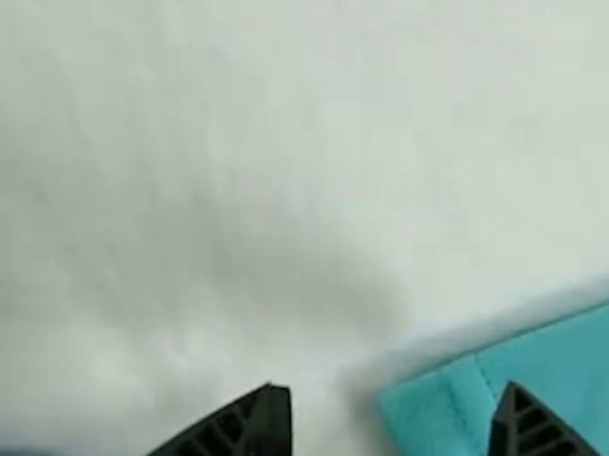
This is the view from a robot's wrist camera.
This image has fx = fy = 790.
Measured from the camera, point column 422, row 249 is 0.13 meters away.
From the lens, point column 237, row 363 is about 0.14 meters away.
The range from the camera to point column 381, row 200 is 0.13 meters.
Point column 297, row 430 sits 0.15 meters from the camera.
